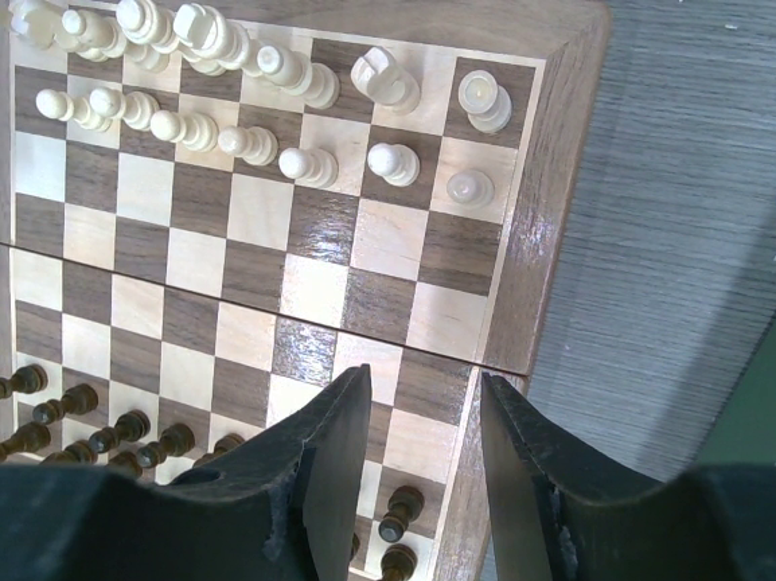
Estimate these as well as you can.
which closer to fingertip, the dark pawn at 78,400 or the chessboard at 198,285
The chessboard.

